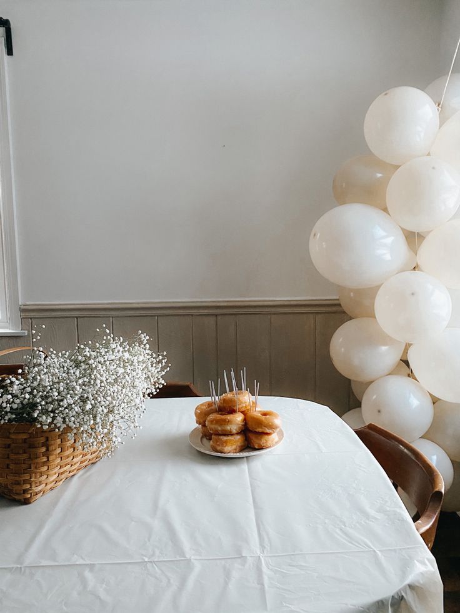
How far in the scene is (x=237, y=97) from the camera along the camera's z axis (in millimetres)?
2475

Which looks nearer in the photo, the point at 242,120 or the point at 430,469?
the point at 430,469

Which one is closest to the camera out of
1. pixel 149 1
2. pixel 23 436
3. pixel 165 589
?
pixel 165 589

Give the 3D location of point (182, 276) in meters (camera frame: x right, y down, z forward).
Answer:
(-0.24, -0.15, 2.58)

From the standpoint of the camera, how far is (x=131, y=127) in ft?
8.17

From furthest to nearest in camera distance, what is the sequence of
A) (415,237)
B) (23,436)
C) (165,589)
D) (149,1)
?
1. (149,1)
2. (415,237)
3. (23,436)
4. (165,589)

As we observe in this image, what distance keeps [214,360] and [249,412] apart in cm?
130

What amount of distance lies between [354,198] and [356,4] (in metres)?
1.07

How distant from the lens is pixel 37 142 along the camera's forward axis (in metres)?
2.50

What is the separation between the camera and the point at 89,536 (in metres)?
0.96

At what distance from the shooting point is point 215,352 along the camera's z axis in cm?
261

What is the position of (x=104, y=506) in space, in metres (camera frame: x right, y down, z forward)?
(-0.26, 0.41, 1.07)

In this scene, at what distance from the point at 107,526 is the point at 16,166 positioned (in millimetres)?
2047

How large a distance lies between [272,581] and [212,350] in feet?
5.87

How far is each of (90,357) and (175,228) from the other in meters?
1.42

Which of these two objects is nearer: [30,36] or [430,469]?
[430,469]

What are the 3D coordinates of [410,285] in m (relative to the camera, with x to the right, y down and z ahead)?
(0.62, -0.07, 1.77)

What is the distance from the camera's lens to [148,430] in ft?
4.87

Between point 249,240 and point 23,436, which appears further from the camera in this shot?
point 249,240

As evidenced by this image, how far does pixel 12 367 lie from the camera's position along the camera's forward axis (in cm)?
205

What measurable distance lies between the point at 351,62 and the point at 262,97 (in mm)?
456

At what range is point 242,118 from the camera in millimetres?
2490

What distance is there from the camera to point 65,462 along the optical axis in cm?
115
